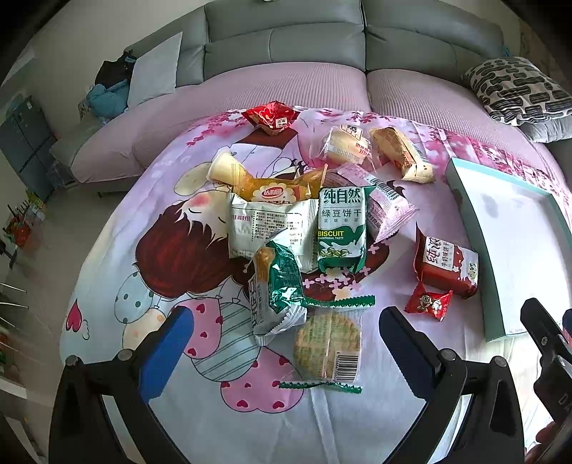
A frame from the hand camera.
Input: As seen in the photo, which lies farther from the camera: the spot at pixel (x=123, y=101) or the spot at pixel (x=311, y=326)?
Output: The spot at pixel (x=123, y=101)
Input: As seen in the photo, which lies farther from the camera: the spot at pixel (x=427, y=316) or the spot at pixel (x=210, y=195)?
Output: The spot at pixel (x=210, y=195)
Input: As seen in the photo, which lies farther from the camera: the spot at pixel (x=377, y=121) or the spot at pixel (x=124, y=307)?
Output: The spot at pixel (x=377, y=121)
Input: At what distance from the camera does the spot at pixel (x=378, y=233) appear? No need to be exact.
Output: 187 mm
